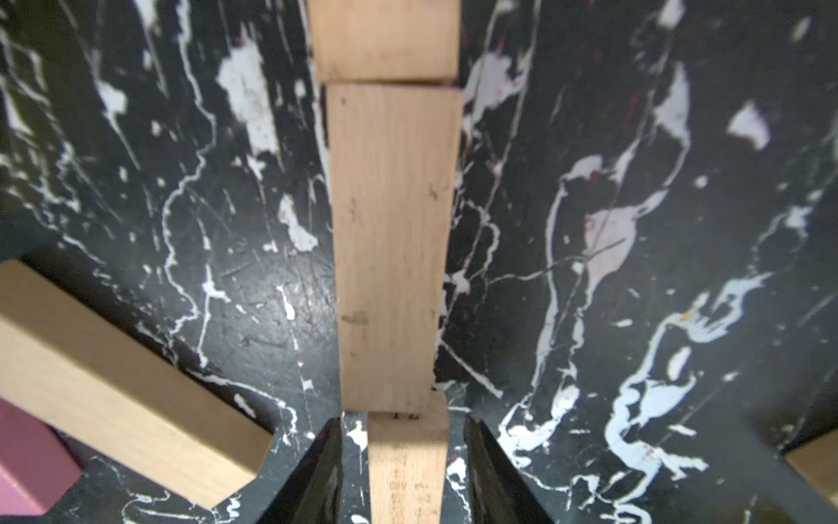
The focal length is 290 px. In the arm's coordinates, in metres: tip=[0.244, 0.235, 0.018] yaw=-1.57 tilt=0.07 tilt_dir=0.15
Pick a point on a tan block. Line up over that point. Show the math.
Tan block: pixel (405, 477)
Spot straight below the gripper: (408, 432)
Offset right in the image ≈ -0.001 m
Offset up in the image ≈ -0.005 m
Image right, in the arm's axes = (cos(yaw), sin(yaw)) = (cos(-1.57), sin(-1.57)) = (0.001, -1.000)
Image up, in the arm's axes = (-sin(yaw), cos(yaw)) = (1.000, 0.001)
Move = offset right × image right + offset up × image up = -0.001 × (0.001, -1.000) + (-0.005) × (1.000, 0.001) = (-0.005, 0.001) m
Goal = tip + move = (0.244, 0.235) + (-0.005, 0.001) = (0.239, 0.236) m
Length of the move = √((-0.005)² + 0.001²) = 0.005 m
Lined up before the move (within 0.02 m)? 0.005 < 0.02, so yes
